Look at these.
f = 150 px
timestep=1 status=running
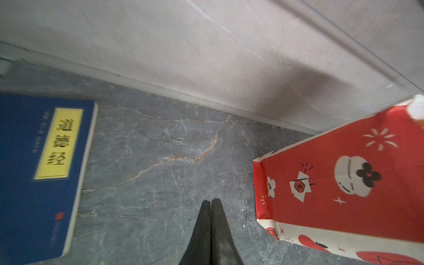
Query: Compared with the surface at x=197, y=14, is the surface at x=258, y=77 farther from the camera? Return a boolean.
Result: True
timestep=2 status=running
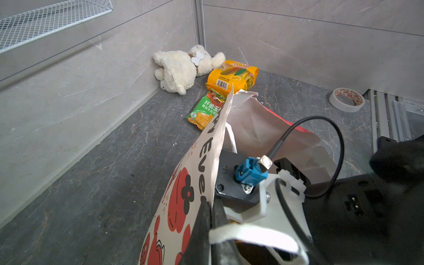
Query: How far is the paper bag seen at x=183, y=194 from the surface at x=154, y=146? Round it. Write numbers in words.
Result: Thirty-six centimetres.
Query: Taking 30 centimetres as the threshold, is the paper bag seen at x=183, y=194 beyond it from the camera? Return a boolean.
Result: False
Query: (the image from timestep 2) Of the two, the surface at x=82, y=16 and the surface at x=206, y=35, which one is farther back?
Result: The surface at x=206, y=35.
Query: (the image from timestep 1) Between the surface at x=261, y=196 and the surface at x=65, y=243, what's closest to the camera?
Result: The surface at x=65, y=243.
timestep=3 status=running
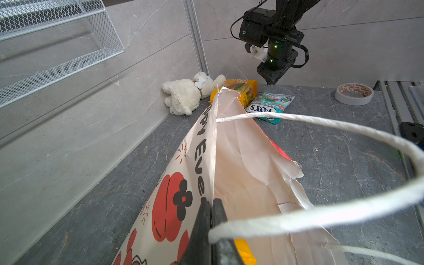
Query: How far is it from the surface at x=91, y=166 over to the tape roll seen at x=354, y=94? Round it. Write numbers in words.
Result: Eighty-nine centimetres.
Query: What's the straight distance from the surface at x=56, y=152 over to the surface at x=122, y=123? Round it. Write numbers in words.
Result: Eighteen centimetres.
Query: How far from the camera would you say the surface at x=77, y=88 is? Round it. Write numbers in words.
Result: Forty-two centimetres.
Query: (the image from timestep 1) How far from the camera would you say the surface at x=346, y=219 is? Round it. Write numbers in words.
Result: Seventeen centimetres.
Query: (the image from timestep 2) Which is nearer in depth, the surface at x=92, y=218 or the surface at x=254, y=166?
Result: The surface at x=254, y=166.
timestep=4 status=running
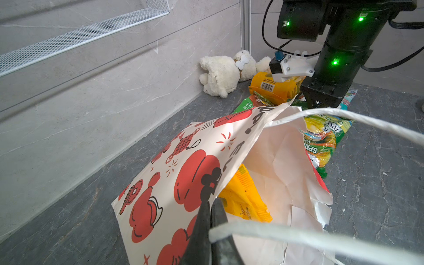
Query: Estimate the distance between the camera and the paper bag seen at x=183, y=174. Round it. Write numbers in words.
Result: Sixteen centimetres.
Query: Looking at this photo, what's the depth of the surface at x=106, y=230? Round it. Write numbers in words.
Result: Thirty-two centimetres.
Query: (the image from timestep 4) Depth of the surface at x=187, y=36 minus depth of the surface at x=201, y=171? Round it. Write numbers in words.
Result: Thirty-eight centimetres.
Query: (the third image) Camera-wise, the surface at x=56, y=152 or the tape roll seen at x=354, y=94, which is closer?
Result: The surface at x=56, y=152.
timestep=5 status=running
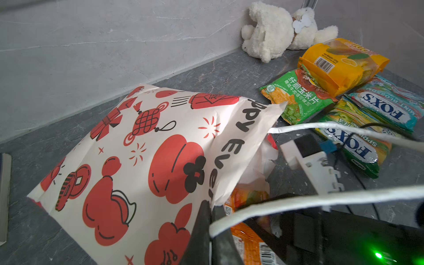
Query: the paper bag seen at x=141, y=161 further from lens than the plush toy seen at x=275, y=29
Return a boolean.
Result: False
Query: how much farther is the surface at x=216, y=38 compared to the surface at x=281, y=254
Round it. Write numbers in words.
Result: Thirty-four centimetres.
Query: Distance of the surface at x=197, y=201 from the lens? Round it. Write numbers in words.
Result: Eleven centimetres.
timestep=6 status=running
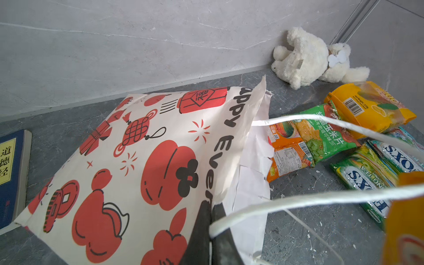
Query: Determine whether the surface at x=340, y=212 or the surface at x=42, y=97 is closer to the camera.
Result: The surface at x=340, y=212.
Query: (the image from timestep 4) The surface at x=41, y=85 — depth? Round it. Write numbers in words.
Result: Thirty-three centimetres.
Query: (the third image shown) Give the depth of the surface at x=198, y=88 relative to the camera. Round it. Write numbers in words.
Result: Sixty-three centimetres.
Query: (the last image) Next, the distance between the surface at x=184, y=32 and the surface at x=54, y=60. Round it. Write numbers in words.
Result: Twenty-nine centimetres.
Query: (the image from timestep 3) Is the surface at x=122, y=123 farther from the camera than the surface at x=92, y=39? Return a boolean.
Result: True
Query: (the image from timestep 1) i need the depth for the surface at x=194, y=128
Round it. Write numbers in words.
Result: Thirty-one centimetres.
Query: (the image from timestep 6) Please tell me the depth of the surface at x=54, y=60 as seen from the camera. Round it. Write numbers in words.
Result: Thirty-two centimetres.
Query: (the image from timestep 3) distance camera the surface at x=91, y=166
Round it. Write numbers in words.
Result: Forty-eight centimetres.
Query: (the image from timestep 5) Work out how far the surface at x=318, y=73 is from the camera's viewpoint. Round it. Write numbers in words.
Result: Thirty-nine centimetres.
